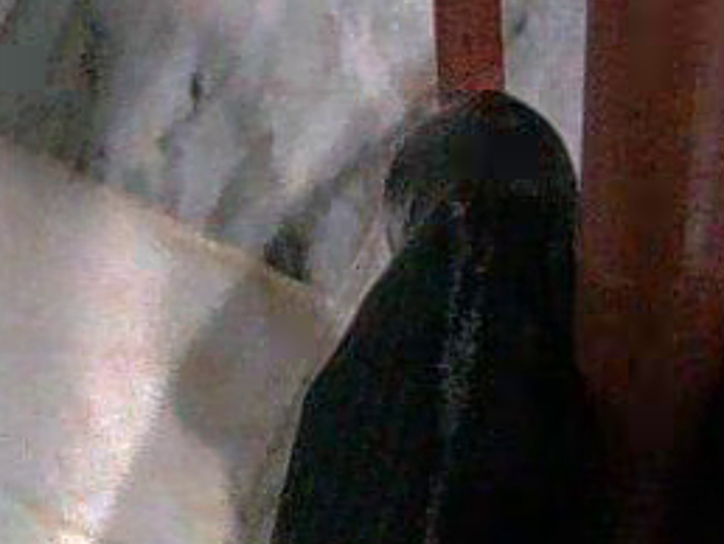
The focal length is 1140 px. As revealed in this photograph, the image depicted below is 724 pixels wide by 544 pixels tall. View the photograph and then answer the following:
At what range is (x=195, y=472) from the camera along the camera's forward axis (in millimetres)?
750

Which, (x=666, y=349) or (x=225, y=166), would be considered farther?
(x=225, y=166)

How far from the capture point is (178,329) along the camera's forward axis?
2.478 ft

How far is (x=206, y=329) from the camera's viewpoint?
75.3cm

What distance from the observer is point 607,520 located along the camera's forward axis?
67mm

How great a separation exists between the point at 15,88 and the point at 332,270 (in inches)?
9.67

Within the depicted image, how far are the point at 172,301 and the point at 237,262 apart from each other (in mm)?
48

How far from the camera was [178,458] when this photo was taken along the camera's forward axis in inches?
29.59

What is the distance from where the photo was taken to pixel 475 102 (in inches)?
4.18

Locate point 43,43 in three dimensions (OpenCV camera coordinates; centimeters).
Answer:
(-21.2, -15.4, 77.4)

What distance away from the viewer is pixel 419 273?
0.069 metres

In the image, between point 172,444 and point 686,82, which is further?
point 172,444

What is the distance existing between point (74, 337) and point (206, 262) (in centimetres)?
9.6

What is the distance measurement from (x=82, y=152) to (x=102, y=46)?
7.3 cm

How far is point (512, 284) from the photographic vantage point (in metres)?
0.066

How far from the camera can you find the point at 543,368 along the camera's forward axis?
0.062 m

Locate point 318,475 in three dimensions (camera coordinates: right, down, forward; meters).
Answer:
(-0.002, 0.010, 0.060)

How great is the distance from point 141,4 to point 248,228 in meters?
0.170

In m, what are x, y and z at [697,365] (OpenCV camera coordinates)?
(0.019, 0.005, 0.062)
